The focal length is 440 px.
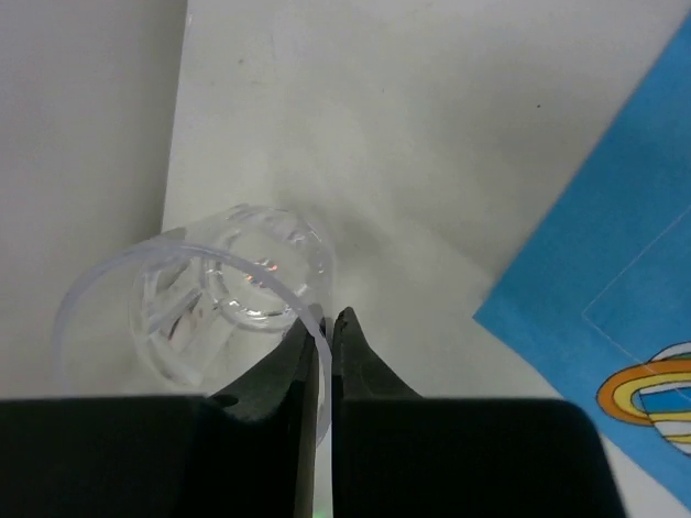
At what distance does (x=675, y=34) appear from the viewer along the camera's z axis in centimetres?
10.4

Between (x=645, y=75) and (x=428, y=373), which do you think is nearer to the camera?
(x=645, y=75)

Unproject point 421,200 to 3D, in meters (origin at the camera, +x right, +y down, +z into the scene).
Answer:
(0.030, -0.022, 0.168)

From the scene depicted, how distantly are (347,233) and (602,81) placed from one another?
0.116 m

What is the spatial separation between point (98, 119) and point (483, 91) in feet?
0.990

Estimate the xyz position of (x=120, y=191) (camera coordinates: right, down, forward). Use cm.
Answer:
(-19.8, -5.9, 38.0)

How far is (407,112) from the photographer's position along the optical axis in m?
0.164

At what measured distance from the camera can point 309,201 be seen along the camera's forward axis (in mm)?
217

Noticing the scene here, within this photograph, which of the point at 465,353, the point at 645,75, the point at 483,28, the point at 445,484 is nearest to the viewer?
the point at 445,484

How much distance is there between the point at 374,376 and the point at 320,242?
0.444 ft

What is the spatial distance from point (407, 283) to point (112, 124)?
282 mm

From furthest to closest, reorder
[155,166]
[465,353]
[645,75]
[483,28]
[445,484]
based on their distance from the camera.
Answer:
[155,166] > [465,353] > [483,28] > [645,75] > [445,484]

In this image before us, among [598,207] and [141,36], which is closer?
[598,207]

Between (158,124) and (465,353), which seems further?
(158,124)

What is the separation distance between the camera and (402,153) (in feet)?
0.557

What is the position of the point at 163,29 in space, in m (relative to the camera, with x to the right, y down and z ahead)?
(-0.122, -0.154, 0.288)

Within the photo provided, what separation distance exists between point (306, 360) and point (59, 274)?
1.304 feet

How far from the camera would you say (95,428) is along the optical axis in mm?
32

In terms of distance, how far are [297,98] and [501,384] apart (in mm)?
154

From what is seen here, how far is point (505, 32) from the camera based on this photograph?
0.132 m

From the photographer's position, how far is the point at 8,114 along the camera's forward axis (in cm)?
29.0

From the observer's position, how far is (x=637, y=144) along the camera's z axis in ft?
0.374

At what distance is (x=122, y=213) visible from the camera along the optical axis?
0.398 metres
